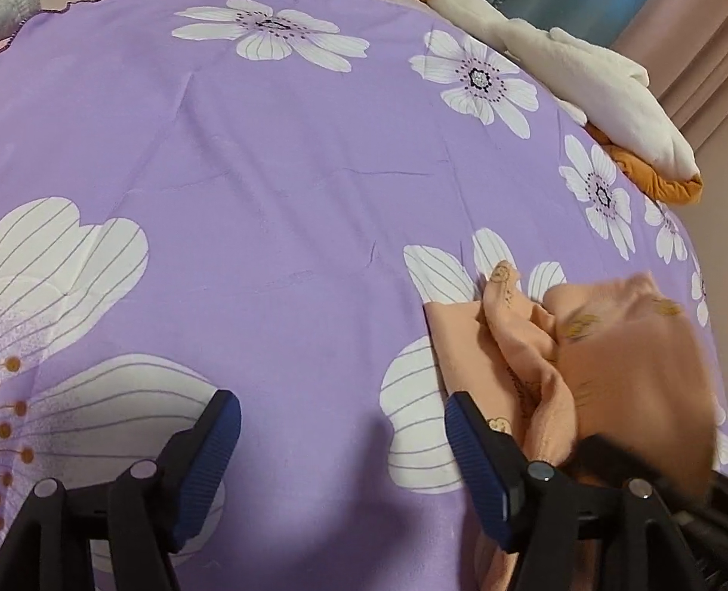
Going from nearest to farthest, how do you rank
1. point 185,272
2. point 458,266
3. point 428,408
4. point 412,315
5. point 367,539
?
point 367,539 < point 185,272 < point 428,408 < point 412,315 < point 458,266

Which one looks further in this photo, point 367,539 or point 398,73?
point 398,73

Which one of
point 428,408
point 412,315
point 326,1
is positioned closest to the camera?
point 428,408

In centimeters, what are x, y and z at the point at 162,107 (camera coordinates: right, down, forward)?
(-13.2, -12.6, 19.3)

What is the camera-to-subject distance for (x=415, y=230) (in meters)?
0.236

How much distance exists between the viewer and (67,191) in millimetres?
132

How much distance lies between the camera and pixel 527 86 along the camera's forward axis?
529 mm

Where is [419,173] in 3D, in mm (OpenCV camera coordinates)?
(46, -99, 286)

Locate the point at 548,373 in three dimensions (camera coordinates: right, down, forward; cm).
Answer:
(9.9, 4.1, 17.4)

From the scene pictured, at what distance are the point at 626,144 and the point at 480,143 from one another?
0.506 metres

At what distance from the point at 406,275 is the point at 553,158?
46.6 cm

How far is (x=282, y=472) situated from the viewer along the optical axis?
4.73 inches

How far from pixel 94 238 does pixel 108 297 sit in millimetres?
33

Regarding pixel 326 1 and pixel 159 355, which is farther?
pixel 326 1

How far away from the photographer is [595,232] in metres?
0.451

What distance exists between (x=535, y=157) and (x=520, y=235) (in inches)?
9.89

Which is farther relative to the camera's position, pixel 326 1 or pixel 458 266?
pixel 326 1

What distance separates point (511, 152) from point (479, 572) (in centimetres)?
46.6

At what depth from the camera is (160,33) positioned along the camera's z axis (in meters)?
0.247

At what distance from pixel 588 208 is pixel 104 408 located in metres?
0.628

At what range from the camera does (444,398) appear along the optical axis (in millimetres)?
173

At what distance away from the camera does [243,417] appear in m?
0.125

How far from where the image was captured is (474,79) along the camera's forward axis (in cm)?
49.4
